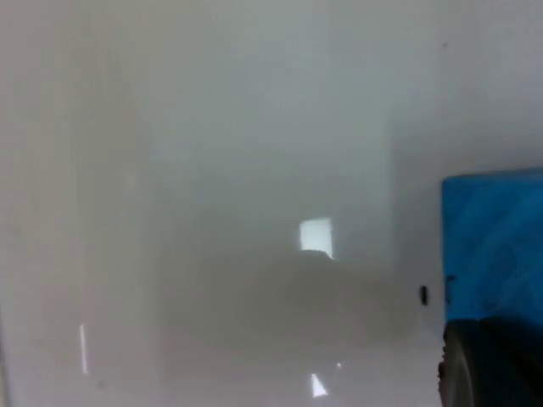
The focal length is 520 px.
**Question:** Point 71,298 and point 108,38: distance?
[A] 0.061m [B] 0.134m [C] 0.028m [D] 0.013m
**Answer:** A

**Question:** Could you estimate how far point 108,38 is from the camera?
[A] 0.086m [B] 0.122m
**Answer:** B

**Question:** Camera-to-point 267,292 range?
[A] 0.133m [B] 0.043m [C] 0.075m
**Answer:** A

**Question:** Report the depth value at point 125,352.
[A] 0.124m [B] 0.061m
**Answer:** A

